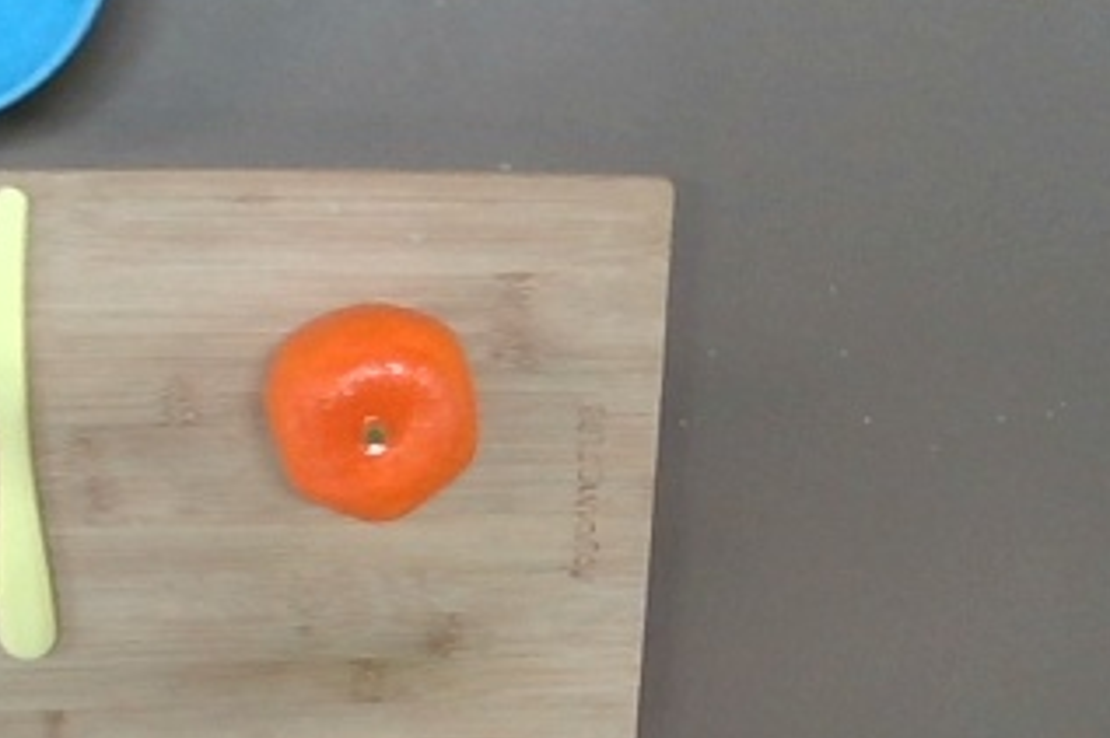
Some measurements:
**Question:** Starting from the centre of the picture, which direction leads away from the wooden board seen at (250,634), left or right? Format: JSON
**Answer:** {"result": "right"}

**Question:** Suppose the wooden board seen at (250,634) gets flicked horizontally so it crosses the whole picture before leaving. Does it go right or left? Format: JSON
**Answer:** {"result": "right"}

